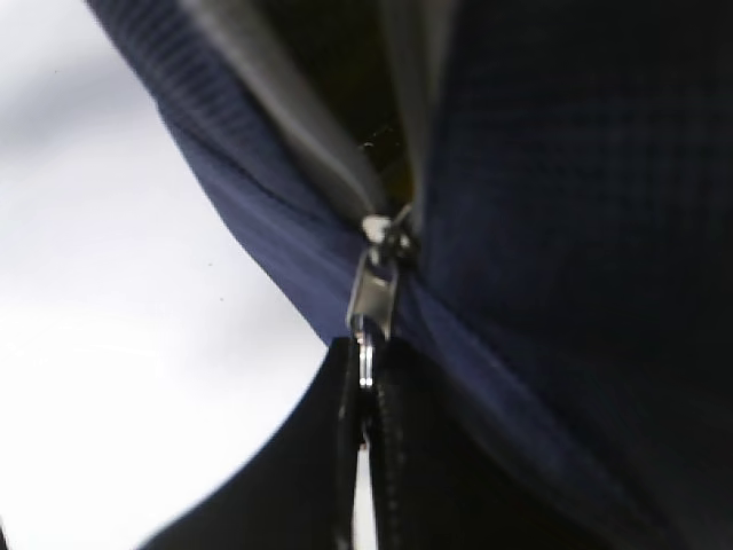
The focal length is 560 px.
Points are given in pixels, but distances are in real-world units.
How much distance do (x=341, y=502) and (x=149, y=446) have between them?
133 millimetres

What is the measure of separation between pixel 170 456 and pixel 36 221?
0.352ft

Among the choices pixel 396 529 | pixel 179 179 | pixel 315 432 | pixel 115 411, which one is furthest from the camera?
pixel 179 179

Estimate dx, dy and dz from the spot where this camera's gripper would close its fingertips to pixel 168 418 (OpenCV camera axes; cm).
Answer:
(-6.2, 2.6, 5.7)

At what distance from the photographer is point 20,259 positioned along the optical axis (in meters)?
0.208

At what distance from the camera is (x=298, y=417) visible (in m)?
0.085

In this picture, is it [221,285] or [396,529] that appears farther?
[221,285]

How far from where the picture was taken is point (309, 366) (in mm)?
182

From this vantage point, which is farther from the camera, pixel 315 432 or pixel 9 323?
pixel 9 323

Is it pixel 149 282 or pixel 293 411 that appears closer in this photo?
pixel 293 411

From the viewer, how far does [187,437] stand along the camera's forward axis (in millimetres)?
175

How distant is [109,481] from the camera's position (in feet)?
0.563

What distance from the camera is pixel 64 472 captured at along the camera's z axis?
0.174 metres

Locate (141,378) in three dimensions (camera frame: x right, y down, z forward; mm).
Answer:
(-74, 41, 185)

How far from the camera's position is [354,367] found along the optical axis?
100mm

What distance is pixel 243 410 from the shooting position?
0.582 ft

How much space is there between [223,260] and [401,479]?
0.145 m

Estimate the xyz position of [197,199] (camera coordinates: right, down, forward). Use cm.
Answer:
(-6.5, -2.0, 21.2)

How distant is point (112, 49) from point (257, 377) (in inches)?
6.54

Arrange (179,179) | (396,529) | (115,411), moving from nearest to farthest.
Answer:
(396,529) → (115,411) → (179,179)

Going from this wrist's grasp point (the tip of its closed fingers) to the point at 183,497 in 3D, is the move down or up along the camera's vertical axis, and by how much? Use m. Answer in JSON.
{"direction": "down", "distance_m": 0.047}

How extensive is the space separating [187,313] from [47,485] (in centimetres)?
6.5

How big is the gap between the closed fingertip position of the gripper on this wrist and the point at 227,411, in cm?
7.5

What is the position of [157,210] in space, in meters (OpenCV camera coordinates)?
(-0.079, -0.016, 0.212)

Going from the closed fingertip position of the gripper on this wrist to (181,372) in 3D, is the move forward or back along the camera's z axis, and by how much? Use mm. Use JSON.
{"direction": "forward", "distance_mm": 63}

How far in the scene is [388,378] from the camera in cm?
9.6

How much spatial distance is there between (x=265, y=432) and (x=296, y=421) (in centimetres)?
9.7
